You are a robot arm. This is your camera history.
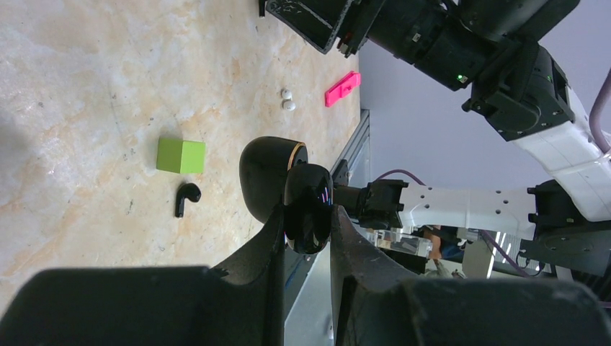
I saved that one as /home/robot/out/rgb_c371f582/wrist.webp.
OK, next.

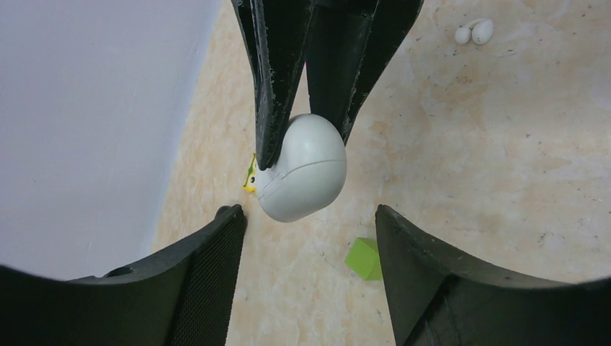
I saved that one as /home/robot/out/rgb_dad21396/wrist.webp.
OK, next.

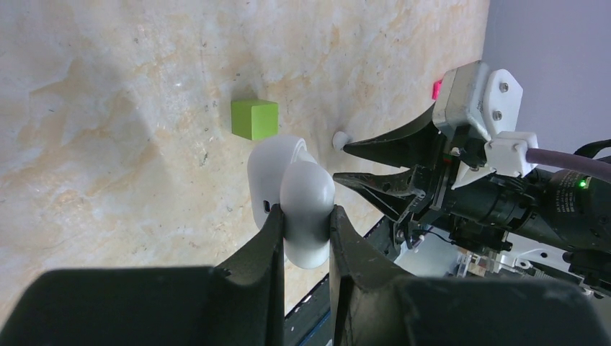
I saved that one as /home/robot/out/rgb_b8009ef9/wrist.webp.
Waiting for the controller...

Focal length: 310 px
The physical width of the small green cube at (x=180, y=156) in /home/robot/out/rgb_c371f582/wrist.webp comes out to 2.5 centimeters.
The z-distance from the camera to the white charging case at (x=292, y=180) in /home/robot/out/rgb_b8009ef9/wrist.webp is 12.6 centimeters.
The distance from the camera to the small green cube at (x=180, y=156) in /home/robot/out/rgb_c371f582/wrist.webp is 23.4 centimeters.
